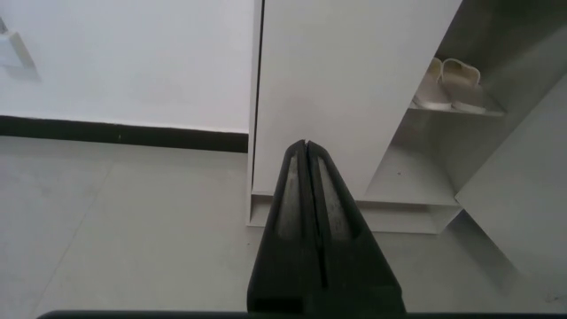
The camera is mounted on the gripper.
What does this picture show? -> A dark two-fingered gripper points toward a white cabinet on a pale floor, with a pair of light-coloured shoes on a shelf inside.
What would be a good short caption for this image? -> Gripper facing a white shoe cabinet
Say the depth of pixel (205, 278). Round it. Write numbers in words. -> sixty centimetres
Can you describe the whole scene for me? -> The view looks past a black gripper at a white cabinet standing on a light grey floor. The right side of the cabinet is open, and a pair of pale slip-on shoes sits on a shelf there. To the left is a white wall with a dark baseboard.
